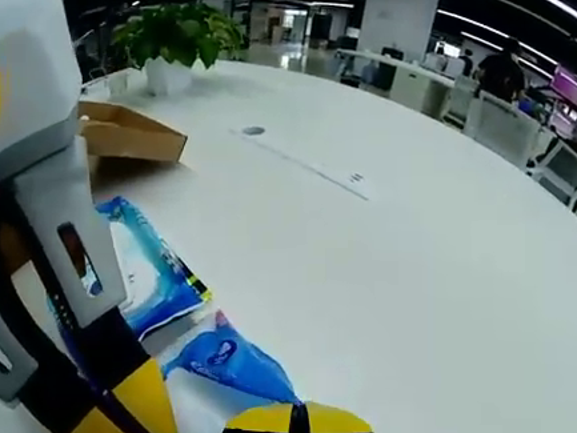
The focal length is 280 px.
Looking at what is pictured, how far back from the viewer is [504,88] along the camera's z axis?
1689mm

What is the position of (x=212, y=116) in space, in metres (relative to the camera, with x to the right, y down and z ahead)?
(-0.158, -0.216, 0.556)

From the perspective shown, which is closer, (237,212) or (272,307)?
(272,307)

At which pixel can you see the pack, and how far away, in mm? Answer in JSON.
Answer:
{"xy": [224, 361], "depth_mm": 126}

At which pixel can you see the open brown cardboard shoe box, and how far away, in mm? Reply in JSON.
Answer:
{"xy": [131, 135], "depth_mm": 289}

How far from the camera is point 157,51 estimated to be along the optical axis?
0.585 m

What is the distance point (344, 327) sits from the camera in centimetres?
20.6

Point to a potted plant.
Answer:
(177, 37)

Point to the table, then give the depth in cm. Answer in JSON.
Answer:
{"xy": [417, 275], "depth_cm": 25.7}

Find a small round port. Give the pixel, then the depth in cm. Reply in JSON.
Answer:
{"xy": [253, 131], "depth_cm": 49.8}

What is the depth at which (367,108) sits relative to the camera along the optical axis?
71.2cm

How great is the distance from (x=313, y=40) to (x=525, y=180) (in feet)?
19.856

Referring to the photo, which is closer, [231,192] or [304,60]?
[231,192]

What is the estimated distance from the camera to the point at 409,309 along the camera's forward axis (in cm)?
22.4

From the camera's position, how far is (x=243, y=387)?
114mm

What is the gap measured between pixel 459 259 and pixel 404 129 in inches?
16.95

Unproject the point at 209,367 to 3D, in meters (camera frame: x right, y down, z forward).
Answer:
(-0.042, 0.076, 0.127)

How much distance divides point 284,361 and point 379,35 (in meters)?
5.685

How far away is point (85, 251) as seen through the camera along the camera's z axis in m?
0.077

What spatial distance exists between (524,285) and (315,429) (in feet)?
1.149

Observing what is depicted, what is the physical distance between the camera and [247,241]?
0.898 ft

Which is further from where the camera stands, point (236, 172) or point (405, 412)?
point (236, 172)
